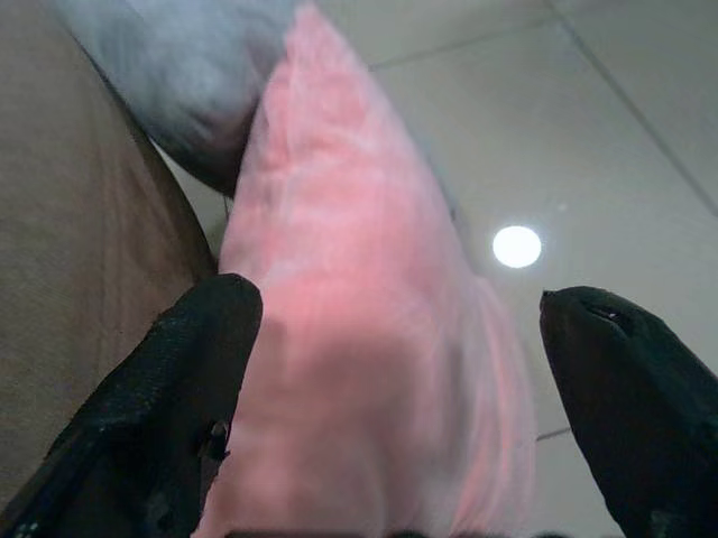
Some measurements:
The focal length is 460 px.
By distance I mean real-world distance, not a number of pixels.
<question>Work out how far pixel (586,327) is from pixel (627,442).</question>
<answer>~0.8 inches.</answer>
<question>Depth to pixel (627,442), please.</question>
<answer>~2.9 inches.</answer>
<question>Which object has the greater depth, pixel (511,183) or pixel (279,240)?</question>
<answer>Pixel (511,183).</answer>
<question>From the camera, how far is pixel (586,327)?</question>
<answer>~3.4 inches.</answer>
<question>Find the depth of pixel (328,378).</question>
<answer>~5.9 inches.</answer>
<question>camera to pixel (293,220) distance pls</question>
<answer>~7.8 inches.</answer>
